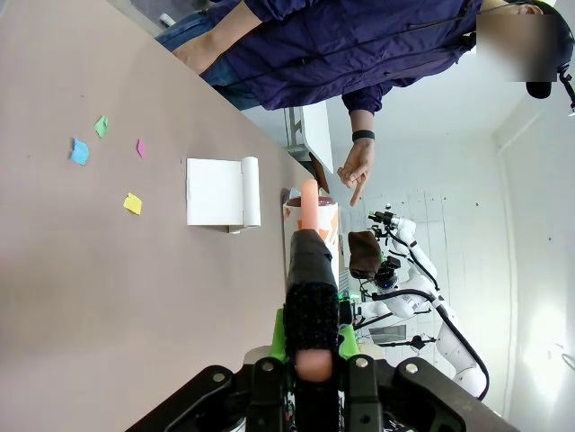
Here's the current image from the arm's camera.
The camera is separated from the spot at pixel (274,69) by 0.703m.
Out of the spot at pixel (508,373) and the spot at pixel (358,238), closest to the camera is the spot at pixel (358,238).
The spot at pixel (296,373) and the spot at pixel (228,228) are 0.483m apart.
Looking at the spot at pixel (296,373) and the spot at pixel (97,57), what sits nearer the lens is the spot at pixel (296,373).
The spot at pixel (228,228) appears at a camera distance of 0.572m.
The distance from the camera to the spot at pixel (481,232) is 3.343m.
